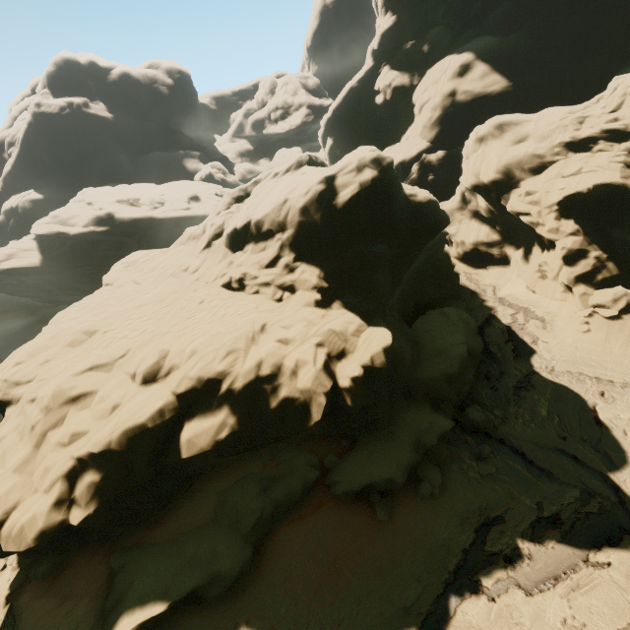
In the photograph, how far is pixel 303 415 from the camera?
33.4ft

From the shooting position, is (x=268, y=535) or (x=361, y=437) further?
(x=361, y=437)

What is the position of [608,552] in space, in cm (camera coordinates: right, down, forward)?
(815, 660, 874)

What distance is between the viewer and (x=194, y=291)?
50.8ft

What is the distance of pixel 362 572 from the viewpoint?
9.60 meters

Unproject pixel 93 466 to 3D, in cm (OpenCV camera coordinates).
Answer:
(-735, 500, 1043)

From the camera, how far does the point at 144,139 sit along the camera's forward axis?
241ft

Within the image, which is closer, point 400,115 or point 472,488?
point 472,488

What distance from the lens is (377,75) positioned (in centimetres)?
3900

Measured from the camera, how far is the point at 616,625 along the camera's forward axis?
7.56 metres

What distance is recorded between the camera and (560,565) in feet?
28.9

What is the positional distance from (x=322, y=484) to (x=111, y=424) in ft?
25.0

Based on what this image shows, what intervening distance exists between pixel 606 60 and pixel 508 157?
16014mm

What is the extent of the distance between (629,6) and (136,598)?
48.8m

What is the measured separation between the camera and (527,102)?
27844mm

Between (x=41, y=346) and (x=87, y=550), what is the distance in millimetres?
8935

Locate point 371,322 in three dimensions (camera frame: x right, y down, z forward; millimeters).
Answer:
(2174, 284, 12102)

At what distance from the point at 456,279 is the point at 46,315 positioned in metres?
64.0

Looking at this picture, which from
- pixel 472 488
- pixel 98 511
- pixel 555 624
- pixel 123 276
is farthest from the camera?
pixel 123 276

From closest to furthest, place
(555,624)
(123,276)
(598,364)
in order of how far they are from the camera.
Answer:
(555,624)
(598,364)
(123,276)

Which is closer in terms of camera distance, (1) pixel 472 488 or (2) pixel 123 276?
(1) pixel 472 488

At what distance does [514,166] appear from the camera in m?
21.2

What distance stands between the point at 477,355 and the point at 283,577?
1249 cm
